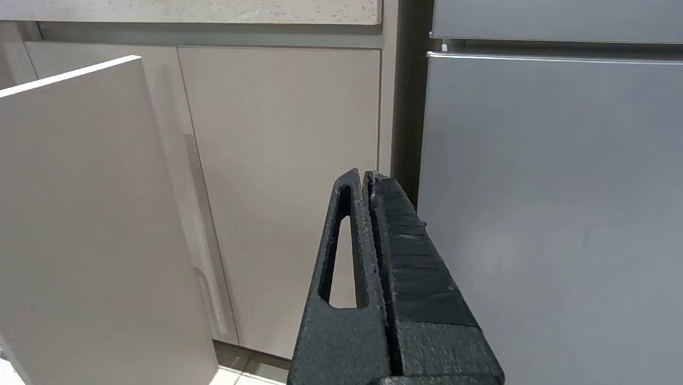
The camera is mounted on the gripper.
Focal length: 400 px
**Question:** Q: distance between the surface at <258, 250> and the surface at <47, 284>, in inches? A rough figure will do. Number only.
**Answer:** 14

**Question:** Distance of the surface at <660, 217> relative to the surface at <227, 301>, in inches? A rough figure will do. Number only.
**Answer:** 29

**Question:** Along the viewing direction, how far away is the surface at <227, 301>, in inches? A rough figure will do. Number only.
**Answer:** 33

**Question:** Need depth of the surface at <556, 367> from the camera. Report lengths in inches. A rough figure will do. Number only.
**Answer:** 22

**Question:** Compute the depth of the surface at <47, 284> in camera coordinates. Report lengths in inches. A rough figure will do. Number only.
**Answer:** 18

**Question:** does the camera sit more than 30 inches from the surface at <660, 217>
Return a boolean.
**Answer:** False

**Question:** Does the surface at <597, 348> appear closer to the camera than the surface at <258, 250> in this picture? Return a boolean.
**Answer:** True

